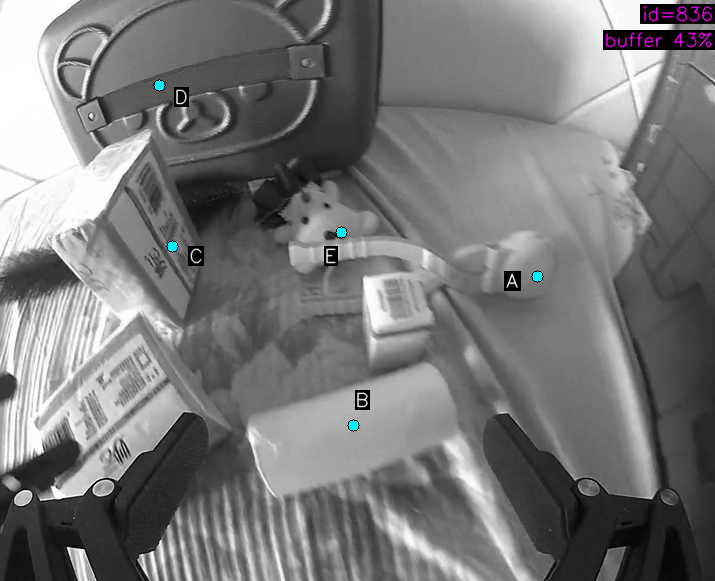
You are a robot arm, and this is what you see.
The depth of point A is 20.4 centimeters.
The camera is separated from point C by 18.9 centimeters.
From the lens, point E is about 22.0 centimeters away.
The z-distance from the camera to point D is 18.5 centimeters.
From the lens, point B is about 13.5 centimeters away.
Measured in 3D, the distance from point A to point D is 30.4 centimeters.
